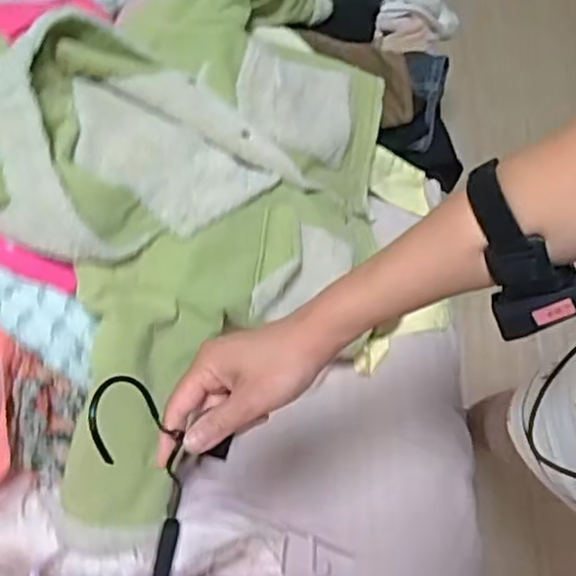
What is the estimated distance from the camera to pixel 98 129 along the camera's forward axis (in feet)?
2.218

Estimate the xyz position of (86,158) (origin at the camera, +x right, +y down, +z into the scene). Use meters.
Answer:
(-0.204, -0.131, 0.653)

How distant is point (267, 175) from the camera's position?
2.455ft

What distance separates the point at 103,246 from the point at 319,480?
1.286 ft

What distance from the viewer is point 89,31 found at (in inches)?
27.26

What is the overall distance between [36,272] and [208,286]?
17.4 cm

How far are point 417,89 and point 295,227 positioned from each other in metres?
0.386

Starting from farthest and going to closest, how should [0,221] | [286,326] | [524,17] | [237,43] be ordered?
[524,17], [237,43], [0,221], [286,326]

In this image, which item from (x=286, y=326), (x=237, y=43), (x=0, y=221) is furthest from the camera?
(x=237, y=43)

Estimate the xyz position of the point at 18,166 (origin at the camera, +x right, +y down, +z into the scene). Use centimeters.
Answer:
(-25.7, -11.5, 61.2)

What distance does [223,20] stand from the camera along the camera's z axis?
78.0 cm

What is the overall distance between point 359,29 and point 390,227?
291 mm

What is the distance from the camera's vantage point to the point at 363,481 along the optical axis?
81.1 cm

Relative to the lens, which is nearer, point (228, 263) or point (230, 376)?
point (230, 376)

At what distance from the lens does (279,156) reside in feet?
2.495

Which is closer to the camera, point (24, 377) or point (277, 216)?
point (24, 377)

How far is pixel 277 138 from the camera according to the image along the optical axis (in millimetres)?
772

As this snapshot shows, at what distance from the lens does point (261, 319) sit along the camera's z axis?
2.294 ft

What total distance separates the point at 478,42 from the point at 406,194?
141.6 cm

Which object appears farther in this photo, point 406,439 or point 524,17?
point 524,17

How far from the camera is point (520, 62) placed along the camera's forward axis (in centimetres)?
215.5

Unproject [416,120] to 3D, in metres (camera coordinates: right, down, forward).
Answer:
(0.187, -0.245, 0.965)

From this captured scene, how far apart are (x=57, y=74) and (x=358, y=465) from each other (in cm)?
57.7
